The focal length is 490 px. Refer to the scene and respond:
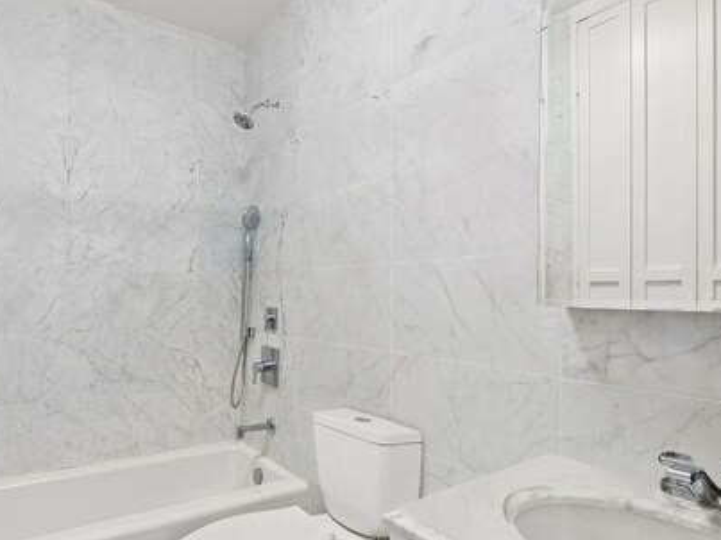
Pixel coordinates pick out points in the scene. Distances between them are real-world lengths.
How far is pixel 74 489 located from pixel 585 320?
2042 millimetres

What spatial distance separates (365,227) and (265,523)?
1.05 meters

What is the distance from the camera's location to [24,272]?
190 centimetres

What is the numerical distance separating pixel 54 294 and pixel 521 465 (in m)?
1.90

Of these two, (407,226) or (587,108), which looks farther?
(407,226)

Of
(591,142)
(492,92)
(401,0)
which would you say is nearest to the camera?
(591,142)

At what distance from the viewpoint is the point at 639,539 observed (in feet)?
3.06

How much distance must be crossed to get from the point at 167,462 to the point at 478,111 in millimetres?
1946

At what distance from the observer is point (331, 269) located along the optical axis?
1.91m

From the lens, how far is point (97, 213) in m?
2.09

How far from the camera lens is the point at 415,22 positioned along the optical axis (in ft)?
5.26

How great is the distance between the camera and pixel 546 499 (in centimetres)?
97

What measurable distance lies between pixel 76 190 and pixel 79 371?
788mm

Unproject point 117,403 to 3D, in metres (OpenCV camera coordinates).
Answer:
(-1.11, 0.61, 2.10)

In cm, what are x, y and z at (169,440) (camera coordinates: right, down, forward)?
(-93, 83, 224)

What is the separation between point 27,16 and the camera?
1958 mm

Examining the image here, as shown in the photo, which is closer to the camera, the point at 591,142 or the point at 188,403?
the point at 591,142

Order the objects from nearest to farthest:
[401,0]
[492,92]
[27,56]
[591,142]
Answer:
[591,142]
[492,92]
[401,0]
[27,56]

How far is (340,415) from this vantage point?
1.64m

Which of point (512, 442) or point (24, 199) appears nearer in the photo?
point (512, 442)

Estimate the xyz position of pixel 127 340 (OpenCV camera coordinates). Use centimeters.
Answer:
(-108, 33, 215)

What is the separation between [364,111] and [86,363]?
158 cm

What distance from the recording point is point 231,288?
247cm
